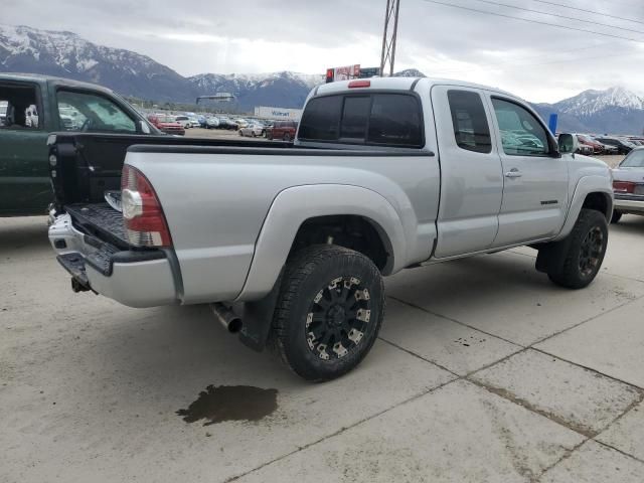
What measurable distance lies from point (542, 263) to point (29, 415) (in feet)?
15.2

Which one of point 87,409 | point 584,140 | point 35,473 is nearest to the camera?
point 35,473

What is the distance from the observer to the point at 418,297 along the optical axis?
16.7ft

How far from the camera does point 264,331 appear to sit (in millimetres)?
2975

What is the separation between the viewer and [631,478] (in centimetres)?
250

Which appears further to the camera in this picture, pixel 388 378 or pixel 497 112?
pixel 497 112

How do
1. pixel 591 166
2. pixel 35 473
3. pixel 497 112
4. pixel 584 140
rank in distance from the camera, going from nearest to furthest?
pixel 35 473
pixel 497 112
pixel 591 166
pixel 584 140

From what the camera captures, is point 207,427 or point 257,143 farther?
point 257,143

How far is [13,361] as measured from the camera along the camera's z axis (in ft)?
11.4

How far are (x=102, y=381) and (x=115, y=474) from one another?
3.20 ft

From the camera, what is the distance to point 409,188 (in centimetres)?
351

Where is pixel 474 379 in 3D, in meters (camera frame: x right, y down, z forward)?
(0.98, 0.89, 3.41)

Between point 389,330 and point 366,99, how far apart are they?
6.12 ft

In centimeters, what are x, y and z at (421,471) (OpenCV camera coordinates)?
(47, 108, 250)

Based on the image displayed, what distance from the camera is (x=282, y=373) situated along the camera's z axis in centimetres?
346

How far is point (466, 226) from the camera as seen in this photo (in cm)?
400

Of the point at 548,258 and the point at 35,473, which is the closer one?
the point at 35,473

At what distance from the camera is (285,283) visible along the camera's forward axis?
301cm

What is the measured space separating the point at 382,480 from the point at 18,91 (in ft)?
19.0

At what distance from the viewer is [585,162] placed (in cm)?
521

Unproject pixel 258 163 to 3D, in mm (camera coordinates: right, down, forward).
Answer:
(-334, -408, 2777)

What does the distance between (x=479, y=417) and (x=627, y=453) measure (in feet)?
2.38

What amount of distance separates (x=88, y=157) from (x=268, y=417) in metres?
2.22
